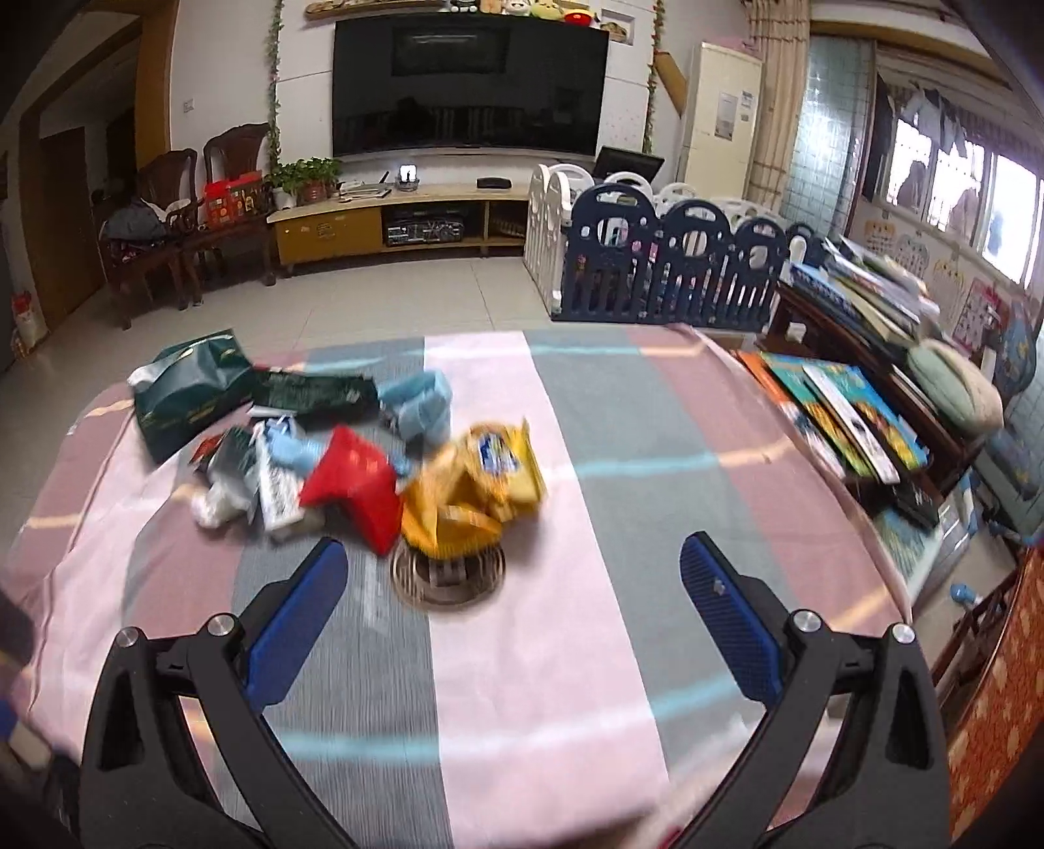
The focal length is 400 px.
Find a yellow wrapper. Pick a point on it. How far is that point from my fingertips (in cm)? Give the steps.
Where the fingertips would meet: at (520, 535), depth ~ 12.9 cm
Yellow wrapper: at (483, 479), depth ~ 25.8 cm
Forward = object depth - fingertip depth = 25.8 - 12.9 = 12.9 cm
Right of the fingertips ~ -2.3 cm
Down from the fingertips ~ -0.1 cm
Distance = sqrt(forward**2 + right**2 + down**2) = sqrt(12.9**2 + (-2.3)**2 + (-0.1)**2) = 13.1 cm
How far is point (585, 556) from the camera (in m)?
0.285
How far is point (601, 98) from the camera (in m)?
1.912
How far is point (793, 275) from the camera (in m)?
0.634
